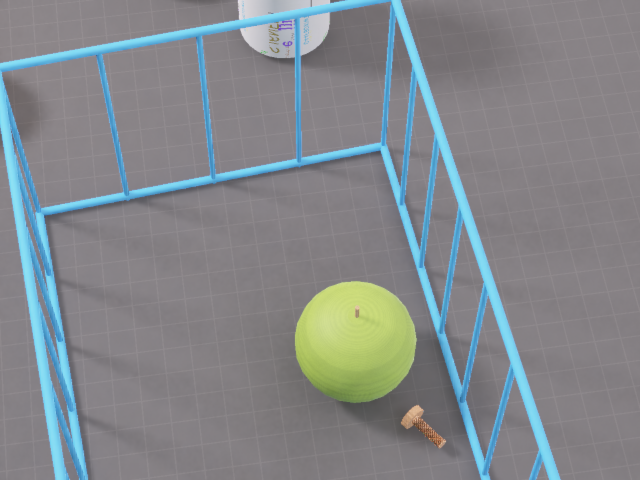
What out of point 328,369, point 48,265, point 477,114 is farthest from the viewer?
point 477,114

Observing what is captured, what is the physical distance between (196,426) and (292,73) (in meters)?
0.259

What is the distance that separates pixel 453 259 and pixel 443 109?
193mm

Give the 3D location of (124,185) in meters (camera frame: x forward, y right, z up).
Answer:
(0.937, -0.121, 0.034)

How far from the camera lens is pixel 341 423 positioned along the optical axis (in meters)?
0.877

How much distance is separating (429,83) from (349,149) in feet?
0.256

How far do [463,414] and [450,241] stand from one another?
119 millimetres

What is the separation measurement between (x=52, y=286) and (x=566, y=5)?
0.399 meters

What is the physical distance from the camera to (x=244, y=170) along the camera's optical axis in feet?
3.142

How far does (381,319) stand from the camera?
0.841m

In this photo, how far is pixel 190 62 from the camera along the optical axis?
1.007 metres

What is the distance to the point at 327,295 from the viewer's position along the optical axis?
2.802ft

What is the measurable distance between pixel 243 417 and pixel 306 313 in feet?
0.247

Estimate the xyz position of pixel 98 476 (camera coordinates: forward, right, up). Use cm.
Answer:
(86.0, -12.6, -13.5)

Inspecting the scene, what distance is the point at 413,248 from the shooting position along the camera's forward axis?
3.051 ft

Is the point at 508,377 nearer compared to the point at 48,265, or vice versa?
the point at 508,377

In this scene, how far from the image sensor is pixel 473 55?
3.319ft

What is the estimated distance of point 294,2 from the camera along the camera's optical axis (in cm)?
95.4

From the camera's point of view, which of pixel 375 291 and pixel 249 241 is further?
pixel 249 241

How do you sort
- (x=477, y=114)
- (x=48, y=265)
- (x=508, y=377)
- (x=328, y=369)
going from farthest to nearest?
(x=477, y=114)
(x=48, y=265)
(x=328, y=369)
(x=508, y=377)

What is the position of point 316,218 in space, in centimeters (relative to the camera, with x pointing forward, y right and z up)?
(94.7, -0.2, 1.3)

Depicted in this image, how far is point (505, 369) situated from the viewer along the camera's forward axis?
2.935 ft

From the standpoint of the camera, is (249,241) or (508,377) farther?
(249,241)
